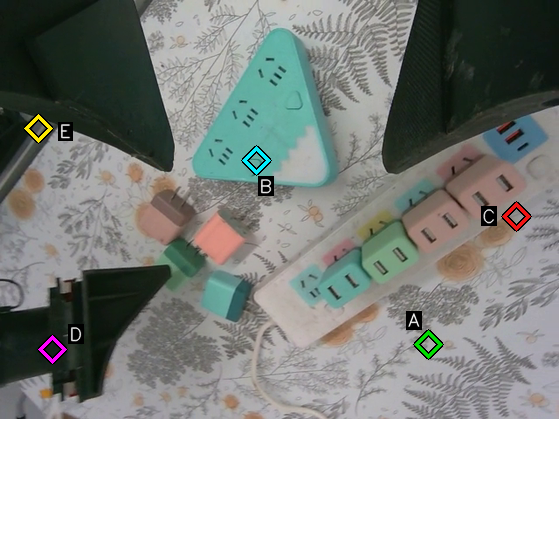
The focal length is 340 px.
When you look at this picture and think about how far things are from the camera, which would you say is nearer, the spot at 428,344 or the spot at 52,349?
The spot at 52,349.
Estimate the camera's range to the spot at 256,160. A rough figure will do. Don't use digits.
Two hundred ninety-eight millimetres.
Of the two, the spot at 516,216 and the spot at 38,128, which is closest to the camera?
The spot at 516,216.
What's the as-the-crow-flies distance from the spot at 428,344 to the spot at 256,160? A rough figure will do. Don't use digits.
Two hundred fifty-eight millimetres.
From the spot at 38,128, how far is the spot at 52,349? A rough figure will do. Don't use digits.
Two hundred fifty-seven millimetres.
